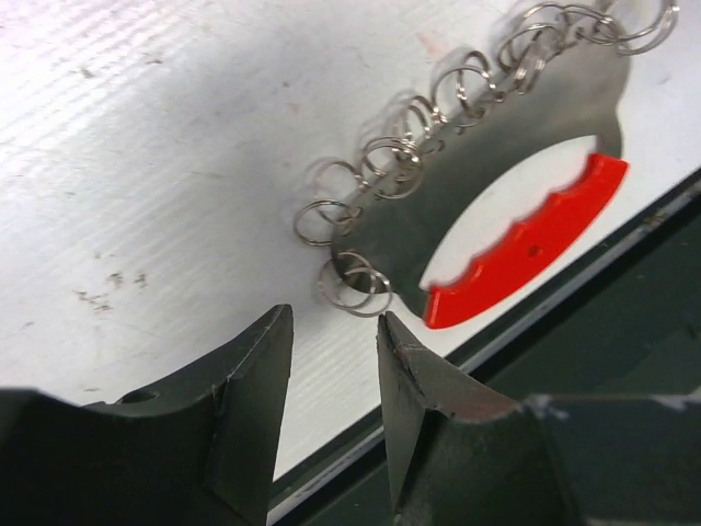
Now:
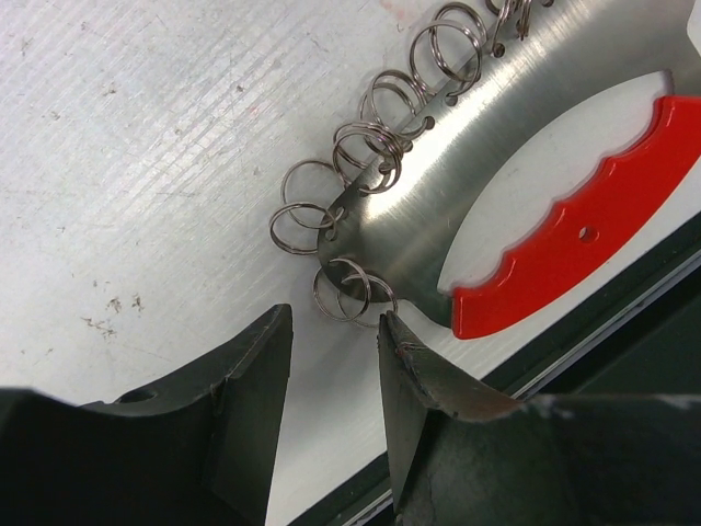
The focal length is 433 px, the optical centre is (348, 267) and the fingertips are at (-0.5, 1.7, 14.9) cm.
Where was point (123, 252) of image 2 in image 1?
[136, 226]
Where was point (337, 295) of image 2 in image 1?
[338, 283]
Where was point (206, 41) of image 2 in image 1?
[263, 33]
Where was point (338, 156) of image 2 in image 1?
[363, 161]
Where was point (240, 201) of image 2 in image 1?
[265, 189]
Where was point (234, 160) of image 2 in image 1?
[268, 150]
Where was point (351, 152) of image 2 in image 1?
[371, 160]
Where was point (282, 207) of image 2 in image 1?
[311, 202]
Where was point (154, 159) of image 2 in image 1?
[189, 137]
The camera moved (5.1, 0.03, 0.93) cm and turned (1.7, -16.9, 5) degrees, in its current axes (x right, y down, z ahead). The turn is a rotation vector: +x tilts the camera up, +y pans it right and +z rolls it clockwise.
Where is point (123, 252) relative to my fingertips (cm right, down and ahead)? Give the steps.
Match in image 1: (136, 226)
Lens distortion: small
With the camera's turn undone = (136, 226) rotated by (-1.7, 16.9, -5) degrees = (276, 254)
Disparity in x = 276 - 123 = 153 px
Pixels from centre = 276 - 348 = -72 px
Depth = (focal length × move right - pixels from centre × move ahead) / disparity = (433 × 5.1 - (-72) × 0.93) / 153 = (2208.3 - (-66.96)) / 153 = 2275.26 / 153 = 14.9 cm
Right of the camera = (x - centre x) × depth / focal length = (123 - 348) × 14.9 / 433 = -7.7 cm
Down from the camera = (y - centre y) × depth / focal length = (252 - 267) × 14.9 / 433 = -0.5 cm
From the fingertips = (right, down, depth) - fingertips = (-7.7, -0.5, 14.9) - (-0.5, 1.7, 14.9) = (-7.2, -2.2, 0.0) cm
Would the fingertips close on that exact spot? no
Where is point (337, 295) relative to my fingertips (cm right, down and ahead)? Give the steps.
Match in image 1: (338, 283)
Lens distortion: small
With the camera's turn undone = (338, 283) rotated by (-1.7, 16.9, -5) degrees = (471, 292)
Disparity in x = 471 - 337 = 134 px
Pixels from centre = 471 - 348 = 123 px
Depth = (focal length × move right - pixels from centre × move ahead) / disparity = (433 × 5.1 - 123 × 0.93) / 134 = (2208.3 - 114.39) / 134 = 2093.91 / 134 = 15.6 cm
Right of the camera = (x - centre x) × depth / focal length = (337 - 348) × 15.6 / 433 = -0.4 cm
Down from the camera = (y - centre y) × depth / focal length = (295 - 267) × 15.6 / 433 = 1.0 cm
From the fingertips = (right, down, depth) - fingertips = (-0.4, 1.0, 15.6) - (-0.5, 1.7, 14.9) = (0.1, -0.7, 0.7) cm
Would the fingertips close on that exact spot? maybe
